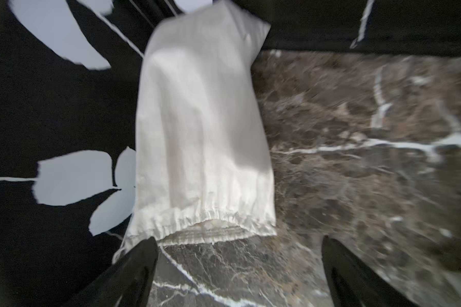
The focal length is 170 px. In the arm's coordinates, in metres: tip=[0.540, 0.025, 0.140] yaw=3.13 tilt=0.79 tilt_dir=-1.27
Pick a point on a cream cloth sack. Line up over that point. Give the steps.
Cream cloth sack: pixel (201, 119)
Where the gripper would land: (264, 224)
Error right in the picture ≈ -0.063 m
Error up in the picture ≈ 0.107 m
Picture right, in the arm's axes = (cos(yaw), sin(yaw)) = (cos(3.13), sin(3.13)) = (-1.000, 0.012)
Picture up, in the arm's axes = (-sin(yaw), cos(yaw)) = (-0.012, -1.000)
Move = error right * picture right + error up * picture up = -0.063 * (-1.000, 0.012) + 0.107 * (-0.012, -1.000) = (0.062, -0.108) m
New position = tip + move = (0.540, 0.025) + (0.062, -0.108) = (0.602, -0.083) m
Length of the move = sqrt(0.062^2 + (-0.108)^2) = 0.125 m
Lined up already (within 0.02 m)? 0.125 >= 0.02, so no
